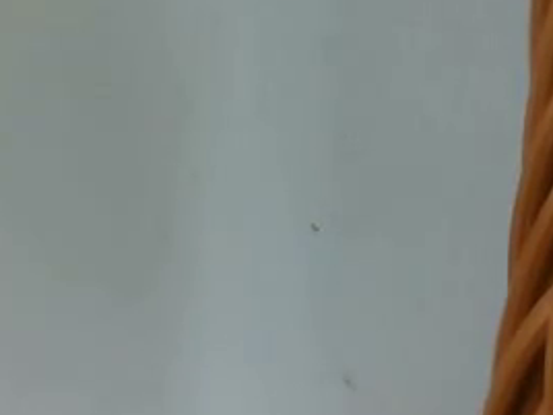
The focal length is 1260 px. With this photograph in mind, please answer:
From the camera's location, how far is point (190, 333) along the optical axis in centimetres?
46.8

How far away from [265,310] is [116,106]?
97 mm

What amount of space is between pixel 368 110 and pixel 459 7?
6.6cm

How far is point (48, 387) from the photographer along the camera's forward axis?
439 mm

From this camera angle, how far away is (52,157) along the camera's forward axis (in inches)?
17.55

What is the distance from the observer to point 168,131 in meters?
0.47

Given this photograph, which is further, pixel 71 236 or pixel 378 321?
pixel 378 321

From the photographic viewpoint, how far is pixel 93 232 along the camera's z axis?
0.45 m

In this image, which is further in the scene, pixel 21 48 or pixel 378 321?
pixel 378 321

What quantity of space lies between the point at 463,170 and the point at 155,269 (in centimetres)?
14.8

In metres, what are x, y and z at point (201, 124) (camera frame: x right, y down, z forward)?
(-0.028, -0.031, 0.477)

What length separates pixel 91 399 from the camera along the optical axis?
447mm

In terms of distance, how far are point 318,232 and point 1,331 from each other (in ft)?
0.44

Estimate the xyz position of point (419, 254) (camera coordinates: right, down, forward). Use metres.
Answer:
(0.058, 0.019, 0.523)

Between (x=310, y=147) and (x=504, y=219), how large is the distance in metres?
0.10

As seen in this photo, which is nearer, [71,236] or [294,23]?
[71,236]

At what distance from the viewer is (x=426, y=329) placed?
0.52 metres

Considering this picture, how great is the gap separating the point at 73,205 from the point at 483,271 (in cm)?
18.4

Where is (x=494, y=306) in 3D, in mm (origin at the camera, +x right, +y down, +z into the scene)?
(91, 41, 539)

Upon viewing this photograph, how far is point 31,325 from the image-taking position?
0.44m

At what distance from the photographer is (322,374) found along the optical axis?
0.49 m
